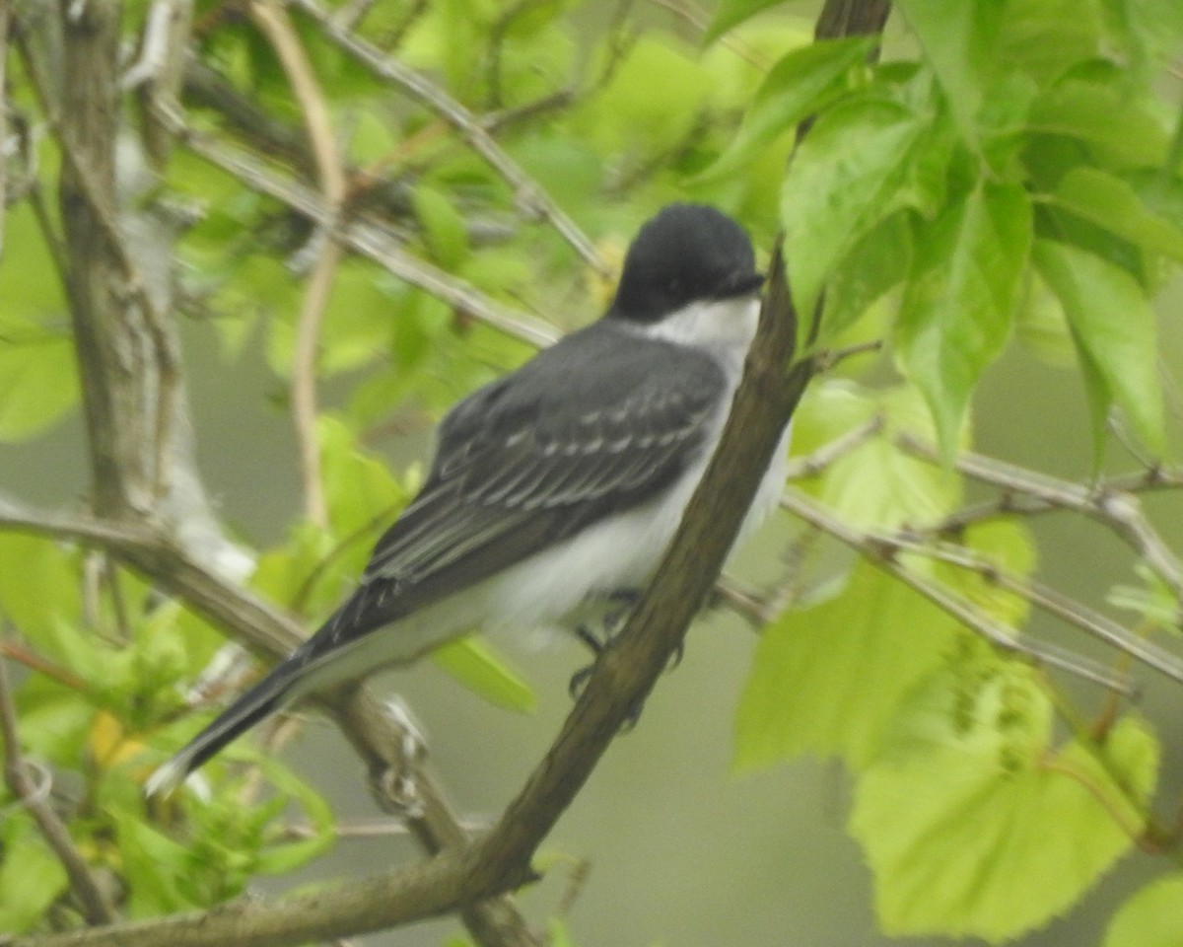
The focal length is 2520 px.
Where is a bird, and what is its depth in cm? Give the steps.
Location: (548, 478)
Opposite edges: (150, 791), (761, 274)
Span in pixels = sqrt((761 - 150)^2 + (791 - 274)^2) = 800 px
Actual span ≈ 17.8 cm
Distance = focal length * actual span / span in pixels = 2520 * 17.8 / 800 = 56.1 cm
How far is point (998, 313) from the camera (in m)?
0.350
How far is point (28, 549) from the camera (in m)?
0.465
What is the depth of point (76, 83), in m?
0.488
